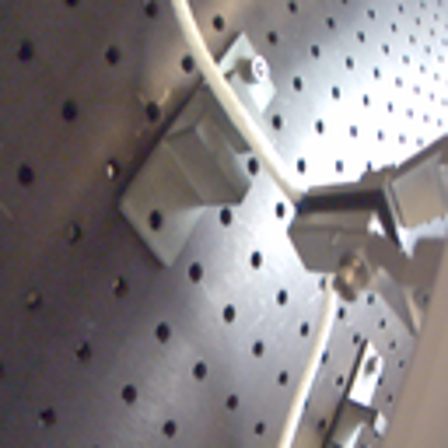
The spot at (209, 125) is 2.8 cm above the table.
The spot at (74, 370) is 0.0 cm above the table.
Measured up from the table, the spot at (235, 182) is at 2.8 cm.
